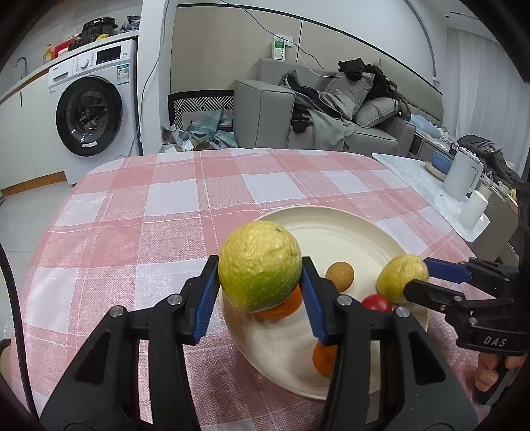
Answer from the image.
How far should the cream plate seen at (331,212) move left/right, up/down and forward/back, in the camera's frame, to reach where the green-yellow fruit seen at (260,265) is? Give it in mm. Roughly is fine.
98 to the left, then 23 down, then 169 back
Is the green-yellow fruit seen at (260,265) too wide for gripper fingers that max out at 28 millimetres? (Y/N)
Y
